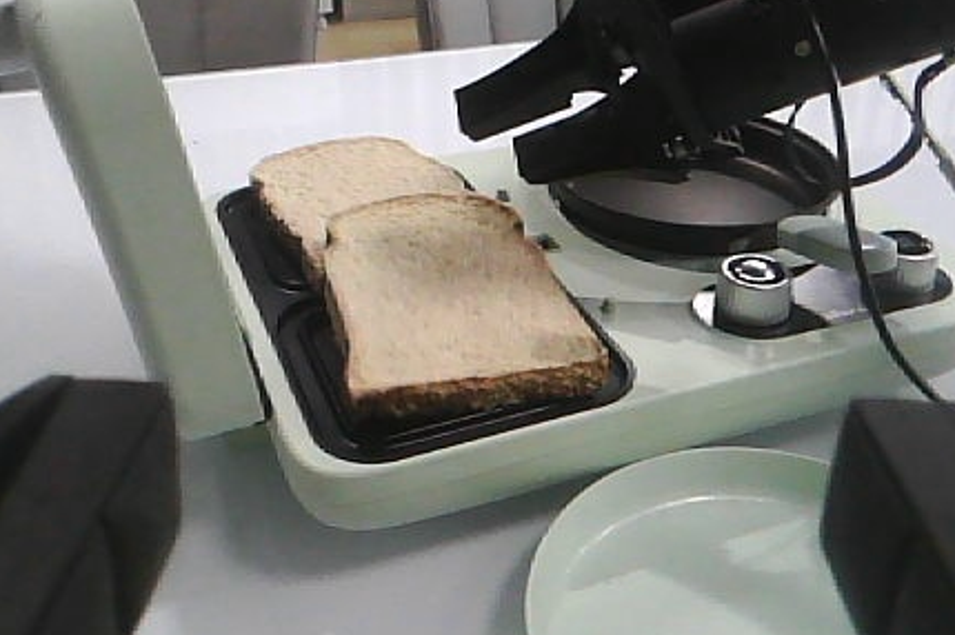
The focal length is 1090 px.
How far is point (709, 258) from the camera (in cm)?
54.0
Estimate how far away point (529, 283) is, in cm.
47.9
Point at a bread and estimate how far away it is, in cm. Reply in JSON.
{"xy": [456, 320], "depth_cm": 45.1}
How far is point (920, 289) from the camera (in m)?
0.51
